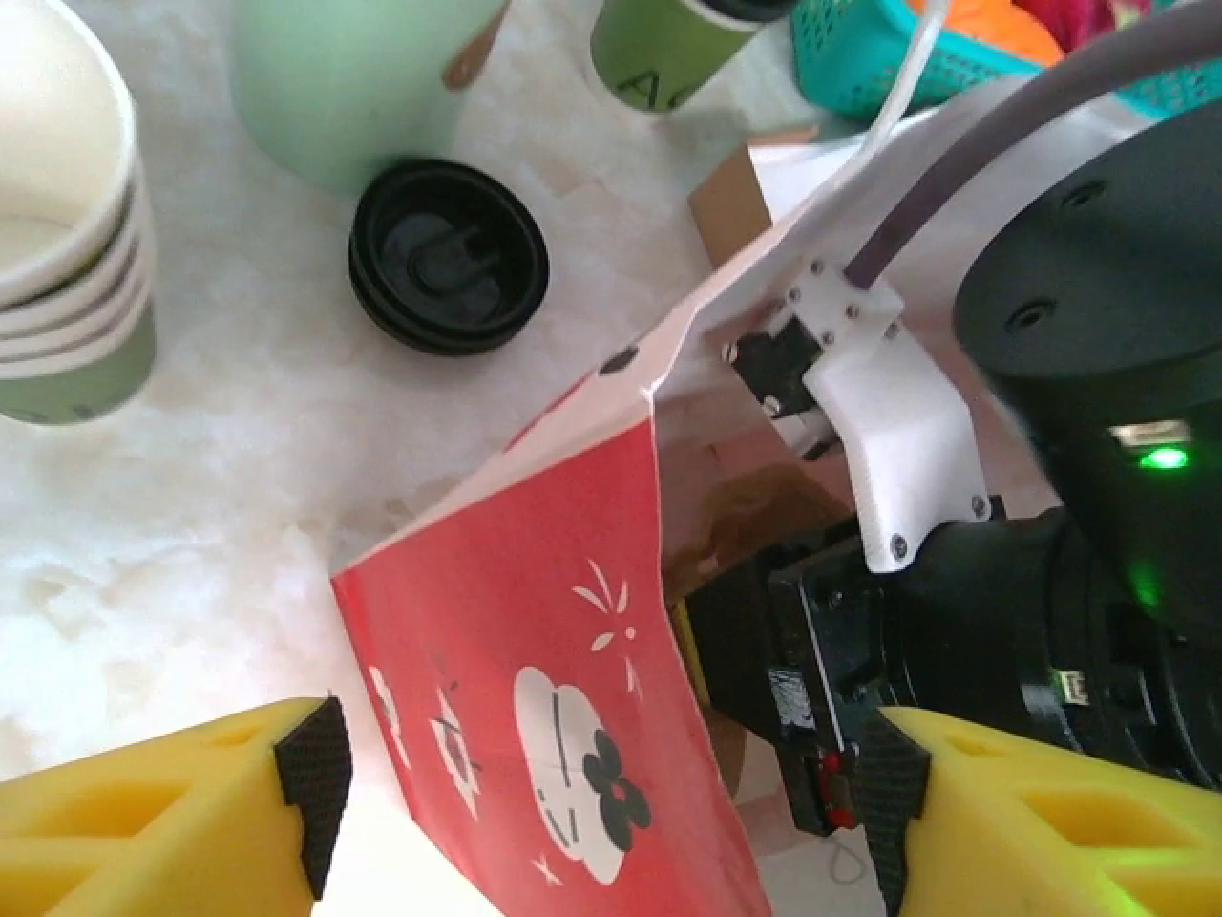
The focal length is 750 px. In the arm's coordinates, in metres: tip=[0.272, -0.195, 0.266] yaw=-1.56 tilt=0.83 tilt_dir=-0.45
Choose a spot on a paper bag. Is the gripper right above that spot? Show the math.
Paper bag: at (545, 726)
Going straight down, the gripper lands at: (337, 688)
Offset right in the image ≈ 0.015 m
Offset up in the image ≈ -0.002 m
Image right, in the arm's axes = (cos(yaw), sin(yaw)) = (cos(-1.56), sin(-1.56)) = (0.011, -1.000)
Image up, in the arm's axes = (-sin(yaw), cos(yaw)) = (1.000, 0.011)
Move = offset right × image right + offset up × image up = 0.015 × (0.011, -1.000) + (-0.002) × (1.000, 0.011) = (-0.002, -0.015) m
New position = tip + move = (0.272, -0.195) + (-0.002, -0.015) = (0.270, -0.210) m
Length of the move = √((-0.002)² + (-0.015)²) = 0.015 m
Lined up (within 0.02 m)? 0.015 < 0.02, so yes
